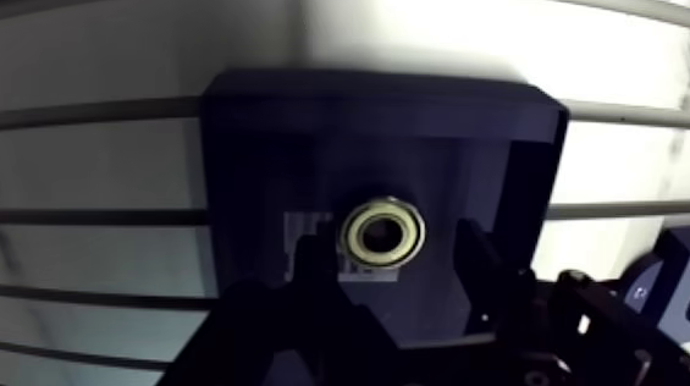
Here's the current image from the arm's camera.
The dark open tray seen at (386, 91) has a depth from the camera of 15 centimetres.
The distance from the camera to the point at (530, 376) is 8 centimetres.
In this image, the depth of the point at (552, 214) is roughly 21 centimetres.
